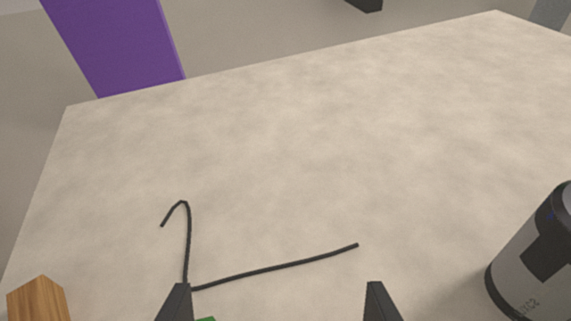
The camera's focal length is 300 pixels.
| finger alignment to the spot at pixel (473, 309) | 16.9 cm right; 10.9 cm down |
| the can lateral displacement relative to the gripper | 18.0 cm right |
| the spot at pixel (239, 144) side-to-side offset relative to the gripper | 5.9 cm left |
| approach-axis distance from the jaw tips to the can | 7.2 cm |
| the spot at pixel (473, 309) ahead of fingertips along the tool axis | 10.4 cm |
